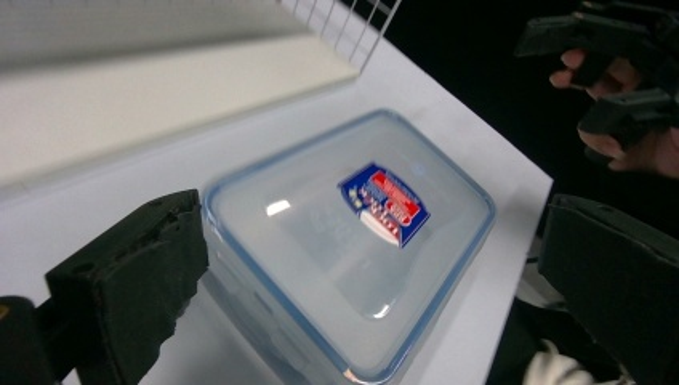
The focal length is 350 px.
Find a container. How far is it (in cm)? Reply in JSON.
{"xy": [349, 222], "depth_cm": 18.6}
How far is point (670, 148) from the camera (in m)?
0.261
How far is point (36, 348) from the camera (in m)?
0.049
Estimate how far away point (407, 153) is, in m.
0.254
